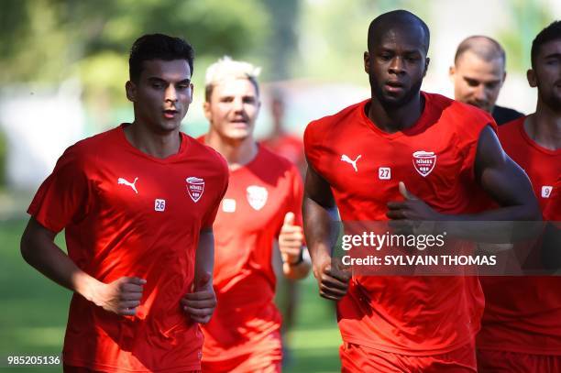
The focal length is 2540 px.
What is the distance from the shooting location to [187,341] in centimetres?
1294

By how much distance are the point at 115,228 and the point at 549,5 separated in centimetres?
5213

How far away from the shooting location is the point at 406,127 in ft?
42.0

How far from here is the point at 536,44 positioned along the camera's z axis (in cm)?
1441

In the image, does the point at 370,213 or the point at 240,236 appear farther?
the point at 240,236

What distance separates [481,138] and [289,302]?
13.3m

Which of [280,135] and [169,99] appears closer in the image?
[169,99]

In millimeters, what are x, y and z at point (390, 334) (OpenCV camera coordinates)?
(555, 746, 12750)

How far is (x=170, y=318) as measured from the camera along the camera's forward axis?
1281 centimetres

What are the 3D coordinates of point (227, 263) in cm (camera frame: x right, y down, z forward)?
(-34, 50, 1639)

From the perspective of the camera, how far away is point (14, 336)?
29.8m

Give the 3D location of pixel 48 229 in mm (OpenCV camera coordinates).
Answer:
(-1143, 212, 12484)

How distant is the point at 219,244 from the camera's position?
16469mm

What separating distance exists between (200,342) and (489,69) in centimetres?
438

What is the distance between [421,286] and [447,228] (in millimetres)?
558

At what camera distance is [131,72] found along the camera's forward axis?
523 inches

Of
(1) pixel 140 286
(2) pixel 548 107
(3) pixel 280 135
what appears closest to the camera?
(1) pixel 140 286

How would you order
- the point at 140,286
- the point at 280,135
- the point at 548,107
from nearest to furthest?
the point at 140,286, the point at 548,107, the point at 280,135

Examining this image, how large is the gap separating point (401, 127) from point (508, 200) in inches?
29.7

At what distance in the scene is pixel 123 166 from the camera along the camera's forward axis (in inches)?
500

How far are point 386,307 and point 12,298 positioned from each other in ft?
89.1

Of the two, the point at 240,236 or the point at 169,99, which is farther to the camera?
the point at 240,236

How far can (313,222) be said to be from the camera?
13492 millimetres
